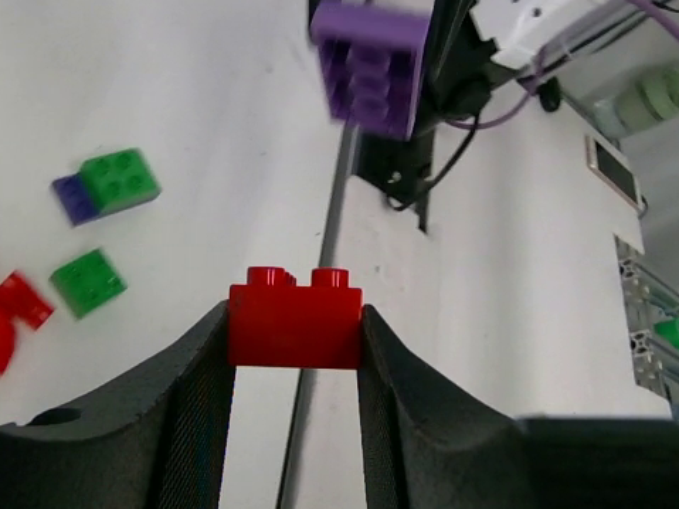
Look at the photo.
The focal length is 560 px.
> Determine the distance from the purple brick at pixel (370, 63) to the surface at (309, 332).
8.2 centimetres
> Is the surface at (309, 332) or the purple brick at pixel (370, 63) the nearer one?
the surface at (309, 332)
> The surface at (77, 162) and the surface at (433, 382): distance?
34.6 centimetres
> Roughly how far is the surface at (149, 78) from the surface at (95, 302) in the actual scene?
19.5 centimetres
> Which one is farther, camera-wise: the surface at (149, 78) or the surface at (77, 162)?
the surface at (149, 78)
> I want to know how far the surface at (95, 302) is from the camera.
32.7 centimetres
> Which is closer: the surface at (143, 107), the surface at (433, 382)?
the surface at (433, 382)
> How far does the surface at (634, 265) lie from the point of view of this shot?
85.1 centimetres
